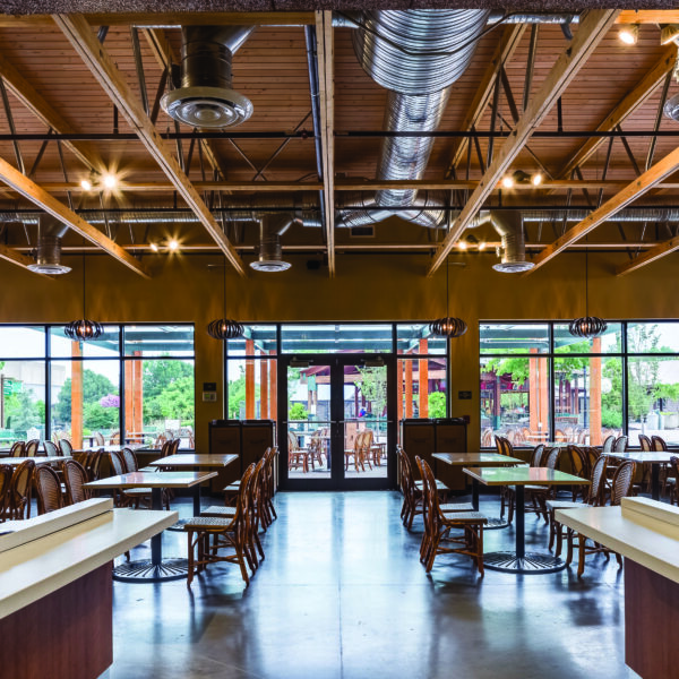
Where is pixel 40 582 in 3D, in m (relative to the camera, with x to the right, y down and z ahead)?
(-1.08, 0.87, 2.37)

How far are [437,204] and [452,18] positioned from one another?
4.88 meters

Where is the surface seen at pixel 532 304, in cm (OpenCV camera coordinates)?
(331, -59, 1131)

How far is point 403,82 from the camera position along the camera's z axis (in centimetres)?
457

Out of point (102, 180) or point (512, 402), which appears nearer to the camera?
point (102, 180)

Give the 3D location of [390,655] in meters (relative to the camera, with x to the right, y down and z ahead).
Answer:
(0.32, 1.99, 4.14)

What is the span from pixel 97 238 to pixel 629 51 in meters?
6.22

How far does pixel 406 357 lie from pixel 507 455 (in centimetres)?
286

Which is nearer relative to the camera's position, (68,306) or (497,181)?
(497,181)

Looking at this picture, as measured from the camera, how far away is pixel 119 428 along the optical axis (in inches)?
450

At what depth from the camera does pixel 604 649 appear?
13.9 ft

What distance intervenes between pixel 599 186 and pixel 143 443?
27.3 feet

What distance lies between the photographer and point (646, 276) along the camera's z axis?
11305mm

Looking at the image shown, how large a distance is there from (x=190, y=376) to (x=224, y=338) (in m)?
1.35

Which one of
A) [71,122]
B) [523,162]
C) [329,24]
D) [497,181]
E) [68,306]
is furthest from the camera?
[68,306]

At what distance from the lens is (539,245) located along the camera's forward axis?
9.63 metres

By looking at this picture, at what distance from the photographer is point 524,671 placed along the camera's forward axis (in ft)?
12.8

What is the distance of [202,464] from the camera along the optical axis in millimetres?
7715

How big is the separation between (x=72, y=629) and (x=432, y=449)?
7893 mm

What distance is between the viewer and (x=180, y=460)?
26.2 ft

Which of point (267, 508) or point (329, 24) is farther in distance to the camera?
point (267, 508)

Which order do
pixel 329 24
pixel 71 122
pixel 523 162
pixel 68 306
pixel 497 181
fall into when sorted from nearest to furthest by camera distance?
1. pixel 329 24
2. pixel 497 181
3. pixel 71 122
4. pixel 523 162
5. pixel 68 306

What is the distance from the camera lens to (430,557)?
5.97m
